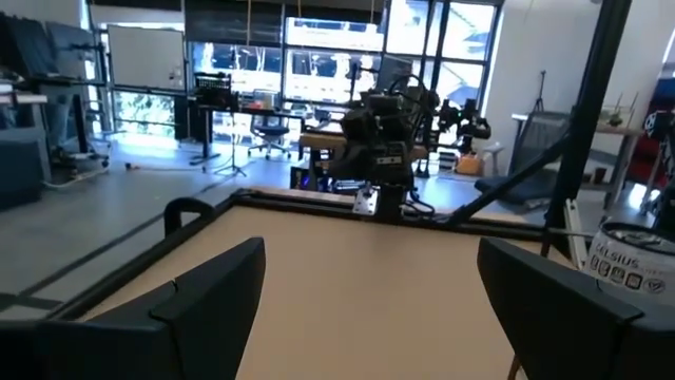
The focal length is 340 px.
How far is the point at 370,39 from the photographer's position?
455.0cm

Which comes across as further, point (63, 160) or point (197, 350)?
point (63, 160)

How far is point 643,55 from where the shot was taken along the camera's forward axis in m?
3.470

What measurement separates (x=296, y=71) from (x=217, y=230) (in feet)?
14.401

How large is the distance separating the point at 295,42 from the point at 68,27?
2.701m

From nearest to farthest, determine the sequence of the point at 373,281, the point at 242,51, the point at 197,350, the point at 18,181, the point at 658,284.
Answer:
the point at 197,350, the point at 658,284, the point at 373,281, the point at 18,181, the point at 242,51

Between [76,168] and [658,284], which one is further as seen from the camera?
[76,168]

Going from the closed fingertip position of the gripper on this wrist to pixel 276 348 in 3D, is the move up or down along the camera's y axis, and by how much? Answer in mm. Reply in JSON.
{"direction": "down", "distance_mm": 166}

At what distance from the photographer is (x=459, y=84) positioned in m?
4.529

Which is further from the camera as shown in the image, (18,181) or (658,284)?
(18,181)

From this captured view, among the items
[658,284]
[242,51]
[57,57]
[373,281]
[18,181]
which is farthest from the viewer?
[242,51]

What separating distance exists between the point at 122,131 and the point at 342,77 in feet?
10.388

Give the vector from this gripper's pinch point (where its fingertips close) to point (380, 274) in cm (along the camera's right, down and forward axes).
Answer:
(5.7, 11.9, 47.1)

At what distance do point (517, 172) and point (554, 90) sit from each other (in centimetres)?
442.3

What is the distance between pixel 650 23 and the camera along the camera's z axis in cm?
342.5

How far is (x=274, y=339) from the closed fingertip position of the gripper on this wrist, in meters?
0.362

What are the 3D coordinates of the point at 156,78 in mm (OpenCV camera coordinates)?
(-2461, -1542, 4534)

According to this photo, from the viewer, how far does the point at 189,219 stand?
0.729 meters

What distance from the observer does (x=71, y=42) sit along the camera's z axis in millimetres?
4033

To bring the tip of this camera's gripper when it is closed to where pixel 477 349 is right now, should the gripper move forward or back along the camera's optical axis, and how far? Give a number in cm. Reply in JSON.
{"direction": "forward", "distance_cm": 31.3}

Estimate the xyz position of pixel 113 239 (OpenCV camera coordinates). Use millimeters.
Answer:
(-1706, 339, 2542)

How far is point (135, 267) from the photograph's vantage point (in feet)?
1.695

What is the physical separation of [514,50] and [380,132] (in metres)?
4.522

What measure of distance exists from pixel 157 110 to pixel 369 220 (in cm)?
486.6

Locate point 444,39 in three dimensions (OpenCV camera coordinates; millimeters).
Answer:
(1368, -2030, 4469)

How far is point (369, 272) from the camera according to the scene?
0.586 metres

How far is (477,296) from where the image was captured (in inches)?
21.31
